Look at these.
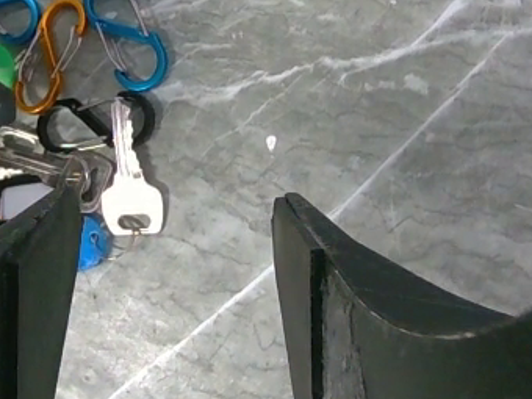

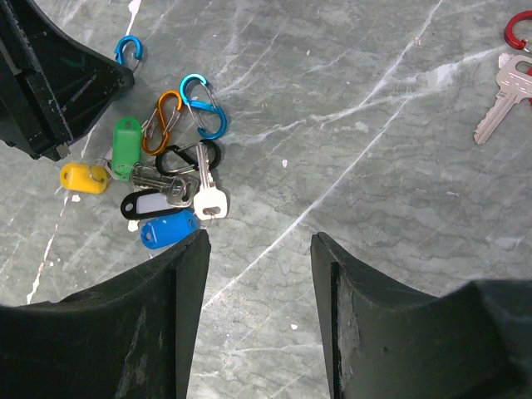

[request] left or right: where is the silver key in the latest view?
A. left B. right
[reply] B
